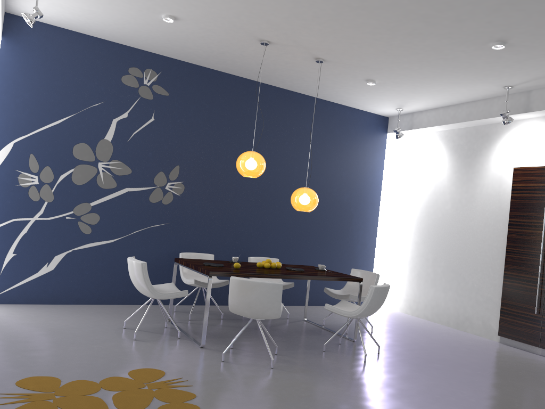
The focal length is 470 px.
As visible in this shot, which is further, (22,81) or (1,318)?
(22,81)

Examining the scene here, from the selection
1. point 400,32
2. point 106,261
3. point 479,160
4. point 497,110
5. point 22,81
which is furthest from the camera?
point 479,160

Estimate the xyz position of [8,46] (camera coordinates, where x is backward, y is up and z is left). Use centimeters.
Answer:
(-569, 190, 318)

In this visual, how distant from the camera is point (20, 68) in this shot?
5757mm

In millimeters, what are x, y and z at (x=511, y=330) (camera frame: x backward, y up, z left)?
(-6513, -1744, -3294)

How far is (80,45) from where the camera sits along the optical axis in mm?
6085

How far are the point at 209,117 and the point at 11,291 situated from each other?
3.48 meters

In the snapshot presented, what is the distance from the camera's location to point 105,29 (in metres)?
5.85

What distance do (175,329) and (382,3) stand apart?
13.4 feet

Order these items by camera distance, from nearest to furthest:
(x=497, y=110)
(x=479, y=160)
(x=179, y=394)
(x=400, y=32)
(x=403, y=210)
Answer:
1. (x=179, y=394)
2. (x=400, y=32)
3. (x=497, y=110)
4. (x=479, y=160)
5. (x=403, y=210)

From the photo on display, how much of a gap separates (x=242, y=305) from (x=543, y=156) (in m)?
4.75

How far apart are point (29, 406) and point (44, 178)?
139 inches

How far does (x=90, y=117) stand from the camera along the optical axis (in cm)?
617

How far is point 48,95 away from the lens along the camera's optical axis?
5.92 meters

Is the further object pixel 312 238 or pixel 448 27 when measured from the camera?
pixel 312 238

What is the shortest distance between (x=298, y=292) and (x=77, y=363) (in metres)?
4.41

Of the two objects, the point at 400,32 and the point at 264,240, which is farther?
the point at 264,240

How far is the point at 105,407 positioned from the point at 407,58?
16.1 ft

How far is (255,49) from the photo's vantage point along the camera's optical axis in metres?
5.98

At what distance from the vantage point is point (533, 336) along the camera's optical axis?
624 centimetres

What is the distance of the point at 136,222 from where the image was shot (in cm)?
650

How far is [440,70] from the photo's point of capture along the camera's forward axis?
602cm

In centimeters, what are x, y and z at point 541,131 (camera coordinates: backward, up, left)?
(-652, 100, -372)
